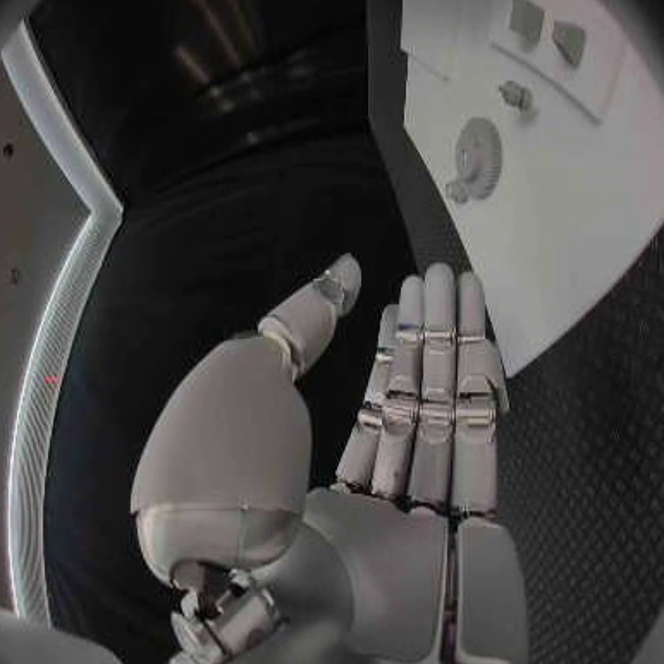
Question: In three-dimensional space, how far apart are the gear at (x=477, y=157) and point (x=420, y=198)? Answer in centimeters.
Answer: about 22.6 centimeters

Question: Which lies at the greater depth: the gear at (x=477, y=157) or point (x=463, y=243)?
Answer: point (x=463, y=243)

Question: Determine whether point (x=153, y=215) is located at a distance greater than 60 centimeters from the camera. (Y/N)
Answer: Y

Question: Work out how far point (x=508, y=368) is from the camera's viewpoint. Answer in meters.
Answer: about 0.176 meters

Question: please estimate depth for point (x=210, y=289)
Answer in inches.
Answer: about 36.6 inches

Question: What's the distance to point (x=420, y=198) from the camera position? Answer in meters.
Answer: about 0.375 meters

